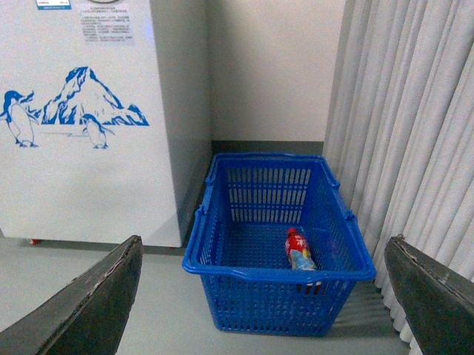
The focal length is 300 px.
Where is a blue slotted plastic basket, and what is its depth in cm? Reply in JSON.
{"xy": [261, 194], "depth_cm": 90.5}
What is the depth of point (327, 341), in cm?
64.8
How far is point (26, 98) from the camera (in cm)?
58.4
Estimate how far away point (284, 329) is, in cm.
64.7
